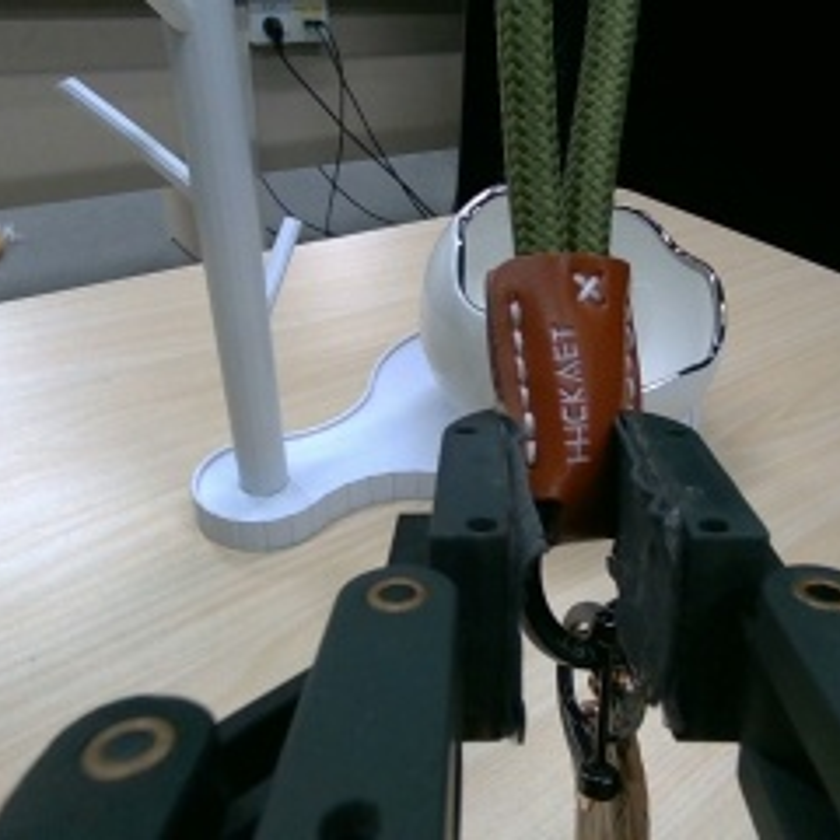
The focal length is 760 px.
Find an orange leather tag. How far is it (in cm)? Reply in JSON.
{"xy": [561, 344], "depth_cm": 10.5}
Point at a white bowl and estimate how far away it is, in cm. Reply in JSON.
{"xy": [677, 285], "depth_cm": 36.4}
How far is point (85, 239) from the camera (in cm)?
211.6
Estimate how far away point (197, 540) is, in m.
0.304
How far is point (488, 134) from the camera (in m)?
1.447
